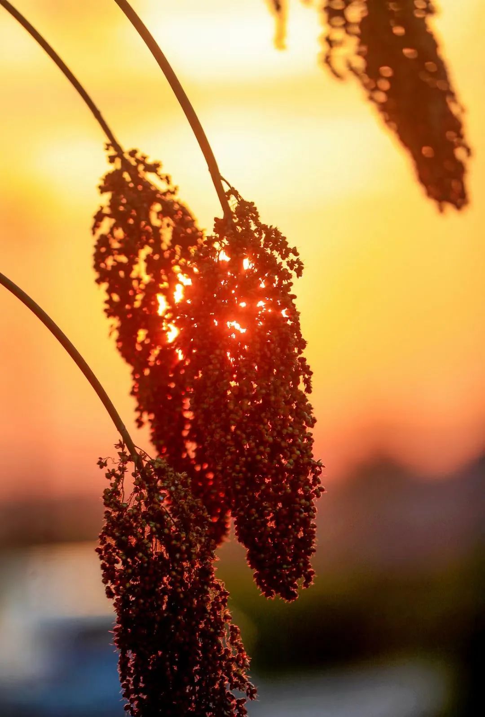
**So how long's the hanging seed tassel seen at (252, 394)?
1. 0.044 metres 2. 0.195 metres 3. 0.072 metres 4. 0.119 metres**
2.

**Wider than 0.09 metres? I mean the hanging seed tassel seen at (252, 394).
1. No 2. Yes**
1.

